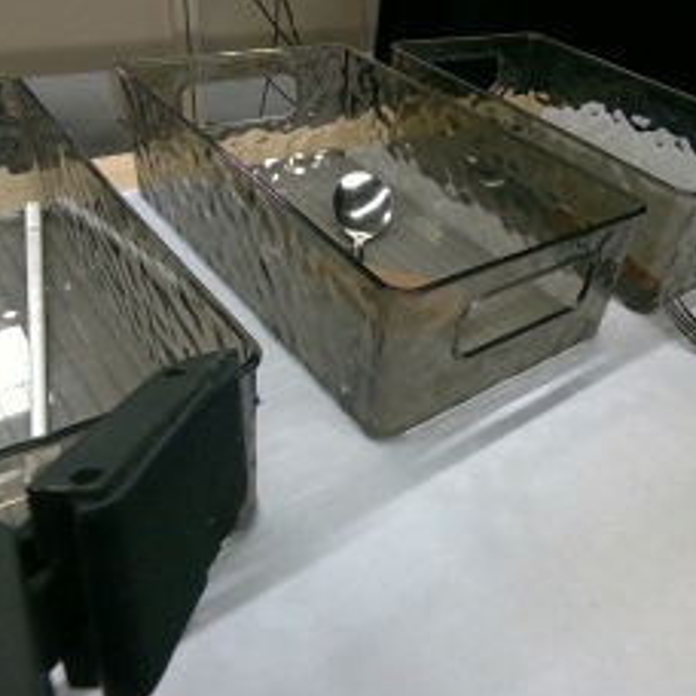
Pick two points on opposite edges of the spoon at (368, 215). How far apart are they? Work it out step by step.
Physical span ≈ 3.1 cm
Edges: (337, 215), (389, 215)
Span in the image = 389 − 337 = 52 px
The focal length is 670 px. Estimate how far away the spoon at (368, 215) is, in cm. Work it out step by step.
Depth = focal length × physical span ÷ span in the image = 670 × 3.1 ÷ 52 = 39.9 cm
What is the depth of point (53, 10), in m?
1.38
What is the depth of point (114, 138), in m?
1.57
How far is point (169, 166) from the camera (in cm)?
35.0
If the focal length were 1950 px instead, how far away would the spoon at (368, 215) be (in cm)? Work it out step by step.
Depth = focal length × physical span ÷ span in the image = 1950 × 3.1 ÷ 52 = 116.2 cm
